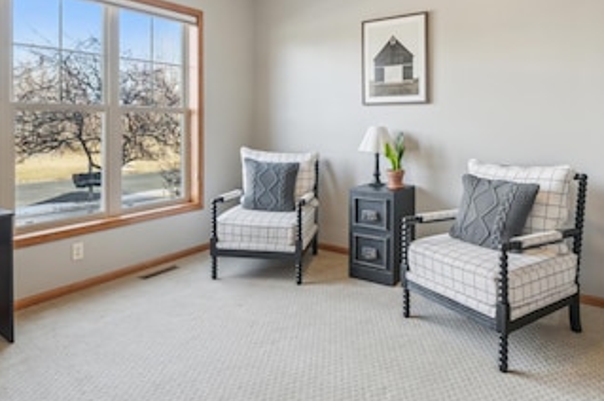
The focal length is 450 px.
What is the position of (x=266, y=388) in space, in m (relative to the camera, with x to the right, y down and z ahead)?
(-0.15, 0.83, 2.27)

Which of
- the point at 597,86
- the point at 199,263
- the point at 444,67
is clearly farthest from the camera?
the point at 199,263

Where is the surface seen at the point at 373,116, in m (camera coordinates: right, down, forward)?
(0.64, -0.76, 3.86)

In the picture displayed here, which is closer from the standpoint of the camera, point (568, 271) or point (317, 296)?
point (568, 271)

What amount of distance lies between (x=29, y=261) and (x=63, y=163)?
27.8 inches

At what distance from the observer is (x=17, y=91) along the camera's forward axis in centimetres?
307

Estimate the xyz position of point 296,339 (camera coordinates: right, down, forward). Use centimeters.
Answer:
(-2, 74, 271)

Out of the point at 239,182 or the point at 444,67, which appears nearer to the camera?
the point at 444,67

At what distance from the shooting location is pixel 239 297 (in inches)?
130

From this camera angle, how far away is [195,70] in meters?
4.14

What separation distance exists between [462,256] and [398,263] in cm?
91

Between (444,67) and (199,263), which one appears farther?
(199,263)

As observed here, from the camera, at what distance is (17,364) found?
2544 mm

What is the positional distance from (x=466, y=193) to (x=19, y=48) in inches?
123

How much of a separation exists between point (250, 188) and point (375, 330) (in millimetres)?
1693

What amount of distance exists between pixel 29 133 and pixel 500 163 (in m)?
3.33

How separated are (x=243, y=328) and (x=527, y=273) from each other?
1619mm

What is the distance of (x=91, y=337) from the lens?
2.80 m

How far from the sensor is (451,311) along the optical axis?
2.85m

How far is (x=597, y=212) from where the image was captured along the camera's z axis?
2.92 m

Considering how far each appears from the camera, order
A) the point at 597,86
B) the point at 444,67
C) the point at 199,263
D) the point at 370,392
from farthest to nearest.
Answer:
the point at 199,263, the point at 444,67, the point at 597,86, the point at 370,392

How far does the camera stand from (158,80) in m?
3.94

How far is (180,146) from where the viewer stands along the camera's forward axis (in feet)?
13.9
